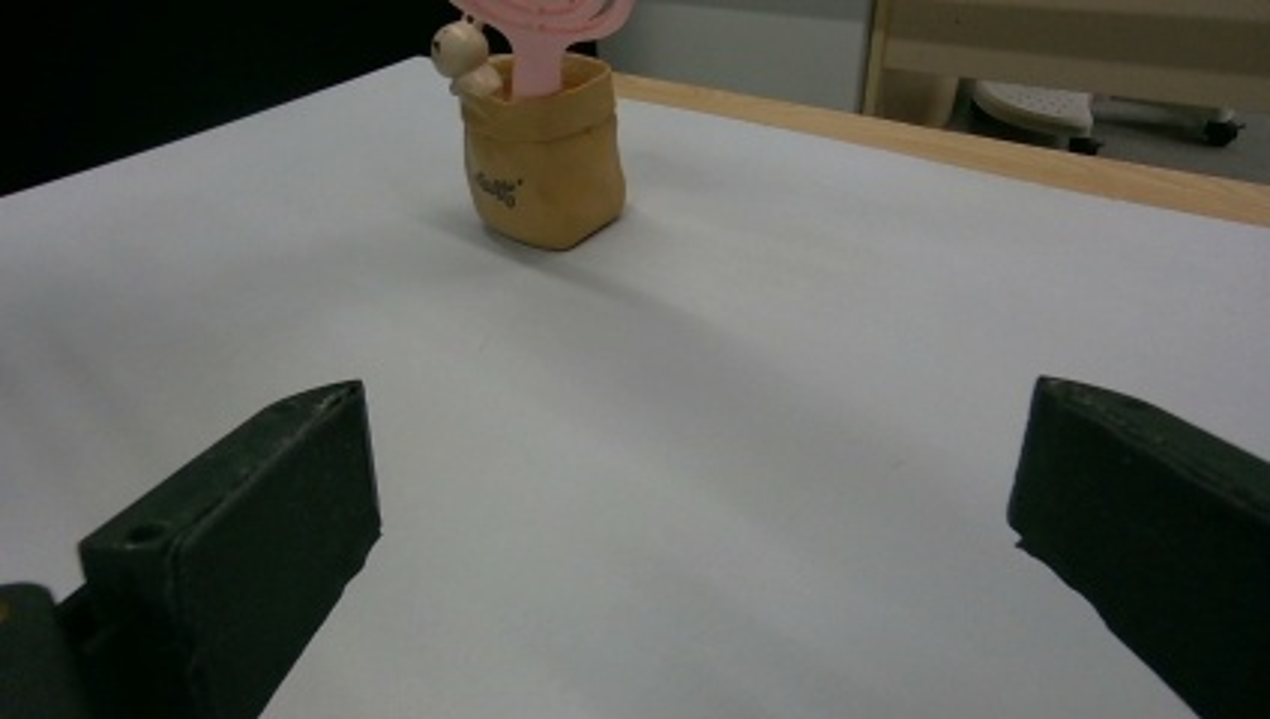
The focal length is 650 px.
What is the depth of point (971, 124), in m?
1.87
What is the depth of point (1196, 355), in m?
0.23
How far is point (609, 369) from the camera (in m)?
0.26
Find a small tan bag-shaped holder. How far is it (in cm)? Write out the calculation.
Position in the image: (540, 142)
Edge pixels: (465, 164), (614, 147)
Span in pixels = √((614 − 465)² + (164 − 147)²) = 150 px
Real span ≈ 7.5 cm
Distance = focal length × real span / span in pixels = 650 × 7.5 / 150 = 32.5 cm
